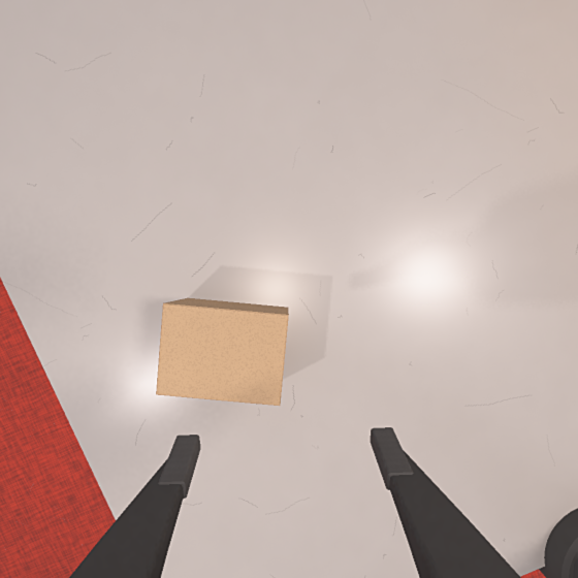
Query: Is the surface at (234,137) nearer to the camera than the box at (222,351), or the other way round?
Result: box at (222,351)
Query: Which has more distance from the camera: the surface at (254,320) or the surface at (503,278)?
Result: surface at (503,278)
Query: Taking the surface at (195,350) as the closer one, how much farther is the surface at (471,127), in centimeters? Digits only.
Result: 4.8
